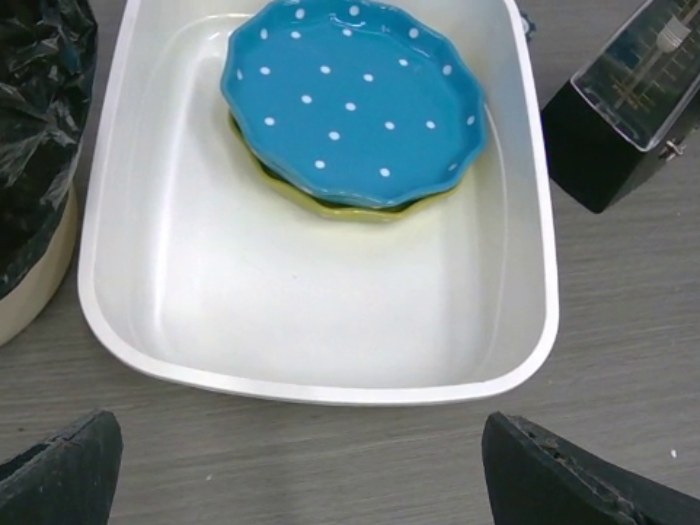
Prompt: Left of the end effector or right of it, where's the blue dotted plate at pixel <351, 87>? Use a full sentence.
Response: To reach the blue dotted plate at pixel <351, 87>, the hand has to go right.

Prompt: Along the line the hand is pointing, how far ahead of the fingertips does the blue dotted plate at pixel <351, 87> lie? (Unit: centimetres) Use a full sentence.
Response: Along the gripper's pointing direction, the blue dotted plate at pixel <351, 87> lies ahead of the fingertips by 37.2cm.

